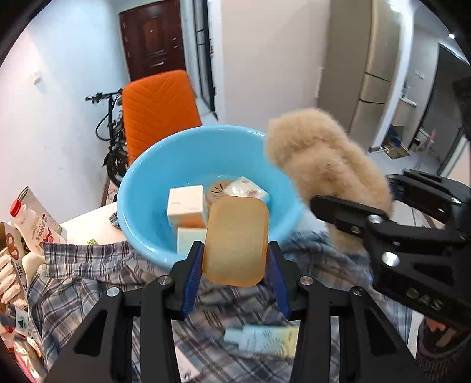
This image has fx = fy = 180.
With the gripper opened to 30 millimeters, will the tan soap bar located at [234, 258] fit between the fingers? Answer yes or no.
=> No
How long is it, the tan soap bar located at [234, 258]?
=> 61 millimeters
